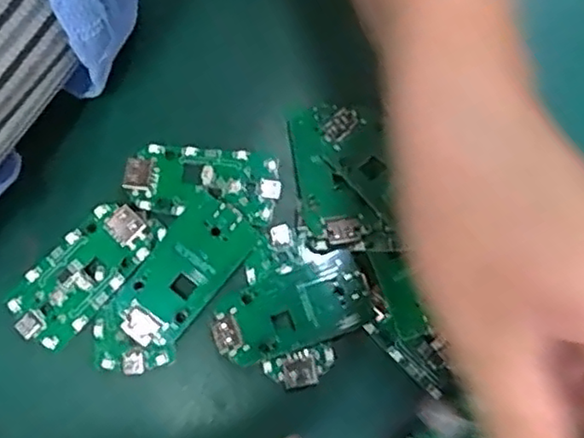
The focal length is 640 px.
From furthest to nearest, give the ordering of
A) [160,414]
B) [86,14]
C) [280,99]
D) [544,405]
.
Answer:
[280,99], [160,414], [86,14], [544,405]

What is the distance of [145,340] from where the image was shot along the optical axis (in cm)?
25.6

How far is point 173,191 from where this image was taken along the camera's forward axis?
0.269 m

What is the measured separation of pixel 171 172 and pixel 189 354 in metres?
0.076

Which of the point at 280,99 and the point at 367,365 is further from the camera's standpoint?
the point at 280,99

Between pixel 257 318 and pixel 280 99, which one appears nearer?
pixel 257 318

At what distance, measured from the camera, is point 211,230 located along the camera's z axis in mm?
261

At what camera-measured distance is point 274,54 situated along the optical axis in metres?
0.293

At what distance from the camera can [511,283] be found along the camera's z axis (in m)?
0.148

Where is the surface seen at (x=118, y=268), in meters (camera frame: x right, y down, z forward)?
(-0.070, 0.020, 0.260)

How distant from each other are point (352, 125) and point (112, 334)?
12.9cm

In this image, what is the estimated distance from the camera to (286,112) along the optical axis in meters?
0.280

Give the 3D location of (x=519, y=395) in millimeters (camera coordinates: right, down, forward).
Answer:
(54, 42, 148)

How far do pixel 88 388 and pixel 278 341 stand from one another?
7.8 centimetres

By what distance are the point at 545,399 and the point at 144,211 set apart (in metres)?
0.175

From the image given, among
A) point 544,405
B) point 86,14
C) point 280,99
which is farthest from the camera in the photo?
point 280,99

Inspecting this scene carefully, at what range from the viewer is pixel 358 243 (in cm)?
25.7

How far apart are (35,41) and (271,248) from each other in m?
0.115

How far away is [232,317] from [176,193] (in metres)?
0.058

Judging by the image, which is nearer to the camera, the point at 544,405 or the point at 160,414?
the point at 544,405

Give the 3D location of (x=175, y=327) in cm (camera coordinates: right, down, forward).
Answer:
(-4.6, 4.3, 25.6)

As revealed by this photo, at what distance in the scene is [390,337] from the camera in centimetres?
25.7

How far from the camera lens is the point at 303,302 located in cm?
25.7
